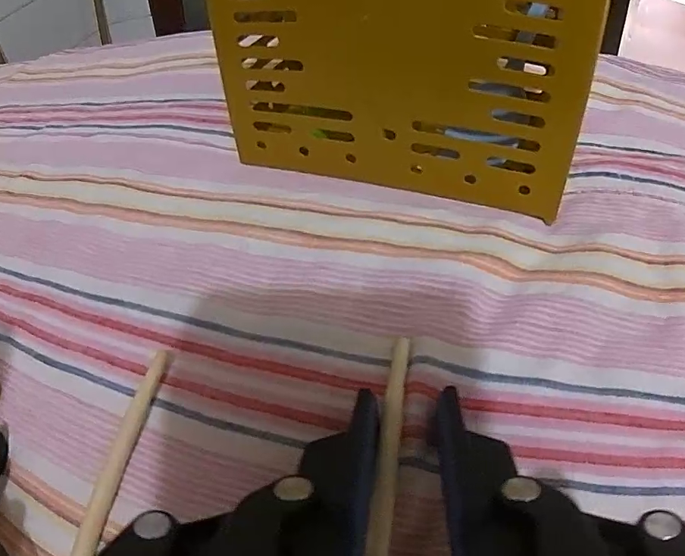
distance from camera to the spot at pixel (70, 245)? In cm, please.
18.7 cm

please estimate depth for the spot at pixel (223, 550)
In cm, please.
6.3 cm

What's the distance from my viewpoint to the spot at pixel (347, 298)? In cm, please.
15.2 cm

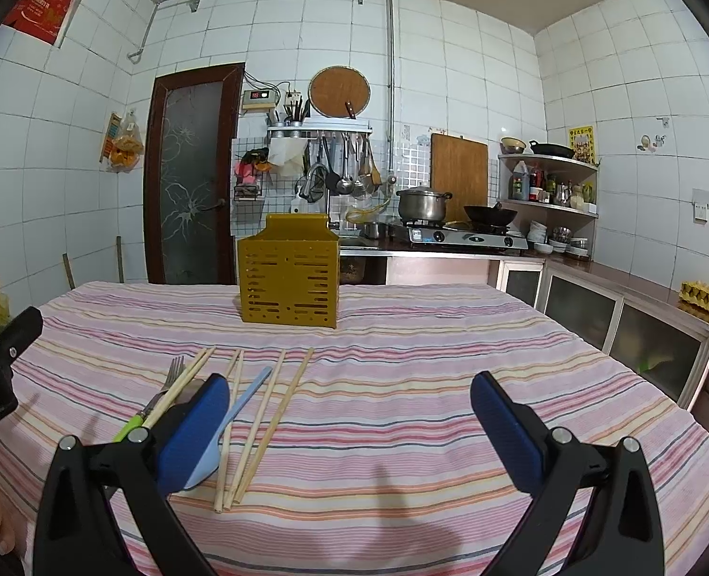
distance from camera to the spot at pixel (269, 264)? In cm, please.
41.4 cm

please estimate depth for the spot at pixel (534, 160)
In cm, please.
155.5 cm

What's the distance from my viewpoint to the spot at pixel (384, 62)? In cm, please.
145.5 cm

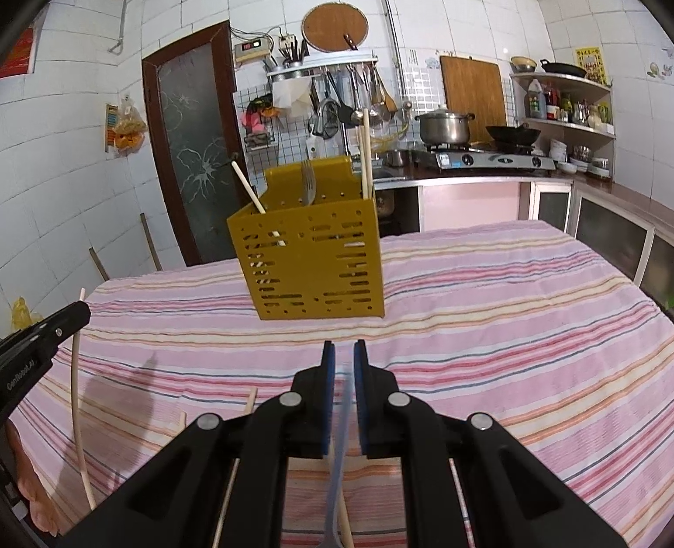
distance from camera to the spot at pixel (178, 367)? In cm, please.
24.8 cm

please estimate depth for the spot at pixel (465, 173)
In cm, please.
95.7 cm

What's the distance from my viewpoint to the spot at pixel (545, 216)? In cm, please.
101.6 cm

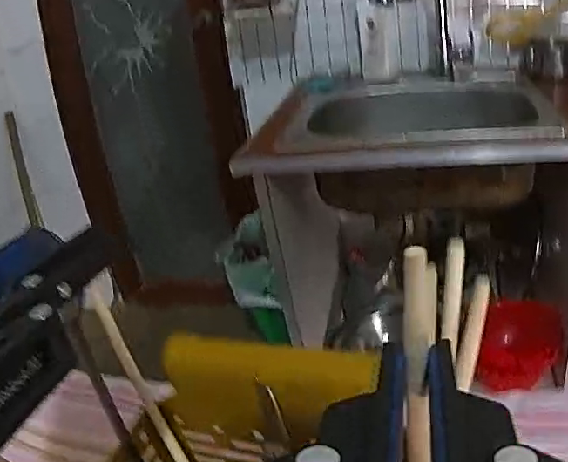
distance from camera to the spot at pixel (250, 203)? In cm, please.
164.2 cm

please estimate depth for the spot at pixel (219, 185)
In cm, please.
164.5 cm

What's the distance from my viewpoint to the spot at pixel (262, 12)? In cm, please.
118.2 cm

